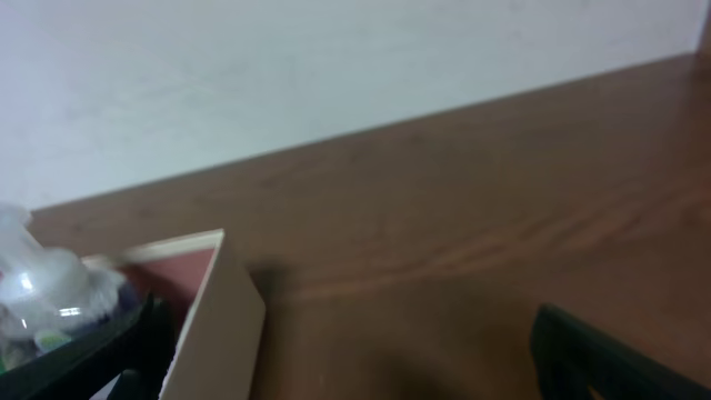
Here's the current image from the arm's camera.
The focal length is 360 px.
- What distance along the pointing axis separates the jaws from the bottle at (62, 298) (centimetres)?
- 10.0 centimetres in the pointing direction.
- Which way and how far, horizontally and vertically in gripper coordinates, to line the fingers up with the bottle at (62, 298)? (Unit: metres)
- The gripper should go 0.177 metres to the left and 0.075 metres down.
